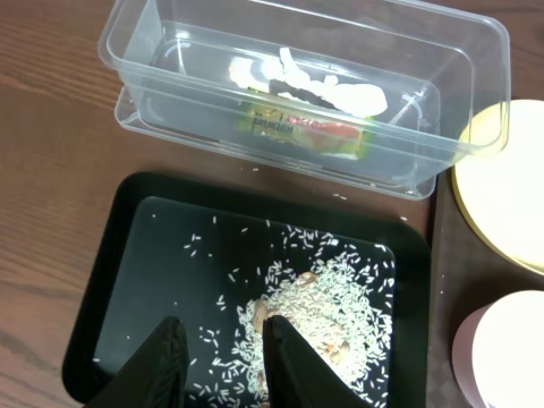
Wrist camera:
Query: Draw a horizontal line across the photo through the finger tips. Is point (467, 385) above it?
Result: No.
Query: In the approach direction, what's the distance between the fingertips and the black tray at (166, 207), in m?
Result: Along where the gripper points, the separation between its tips and the black tray at (166, 207) is 0.242 metres.
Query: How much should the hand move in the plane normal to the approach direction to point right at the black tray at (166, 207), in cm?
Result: To line the gripper up with the black tray at (166, 207) in its own frame, it should move 5.1 centimetres to the left and 8.5 centimetres down.
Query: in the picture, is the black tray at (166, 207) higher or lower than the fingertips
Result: The black tray at (166, 207) is higher in the picture.
